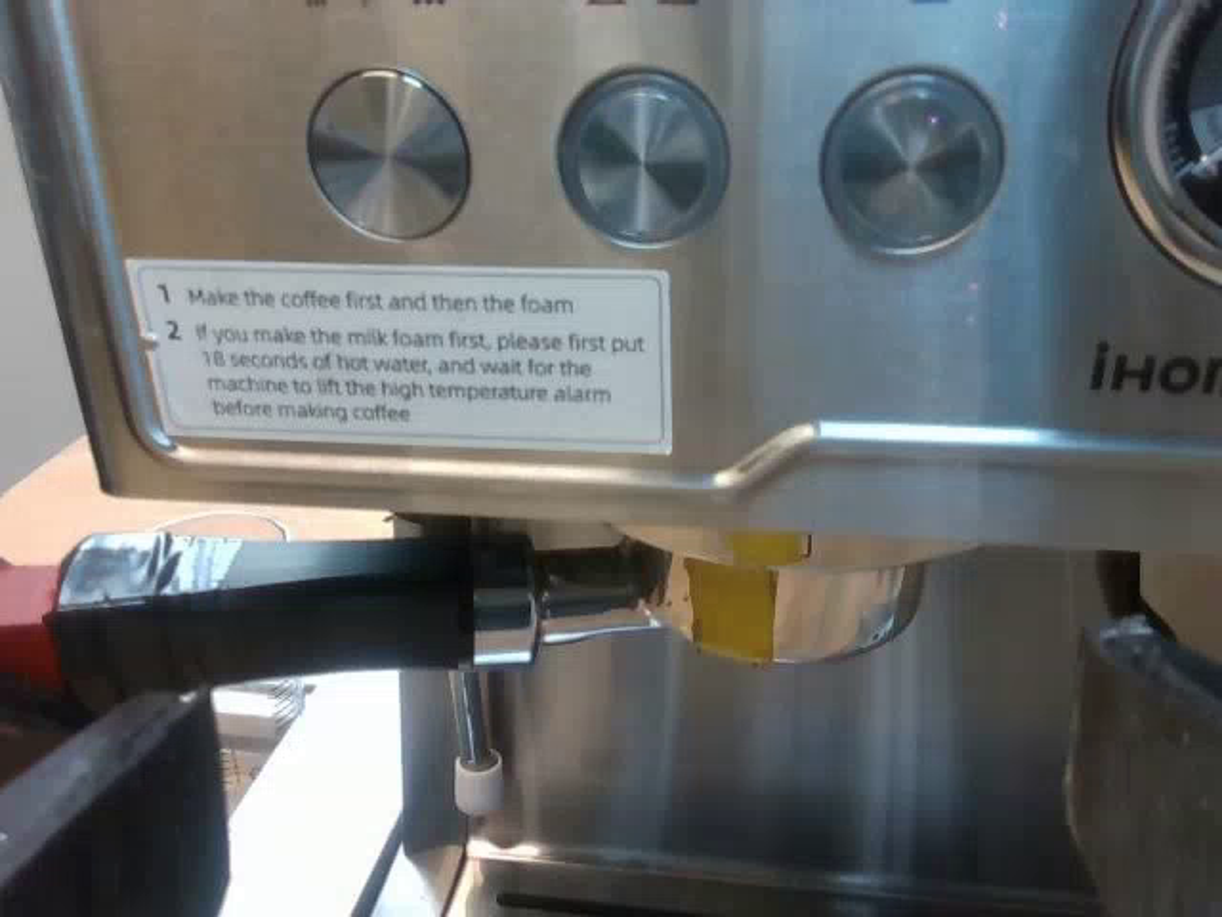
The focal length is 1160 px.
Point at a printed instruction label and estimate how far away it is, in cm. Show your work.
Position in the image: (482, 358)
Endpoints: (149, 350), (668, 362)
Apparent size = sqrt((668 - 149)^2 + (362 - 350)^2) = 519 px
Real size: about 7.0 cm
Distance = focal length * real size / apparent size = 1160 * 7.0 / 519 = 15.6 cm
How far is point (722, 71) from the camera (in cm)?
13.2
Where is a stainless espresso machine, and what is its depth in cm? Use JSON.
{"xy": [795, 314], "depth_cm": 14.4}
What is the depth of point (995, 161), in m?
0.13
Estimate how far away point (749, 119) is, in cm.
13.4
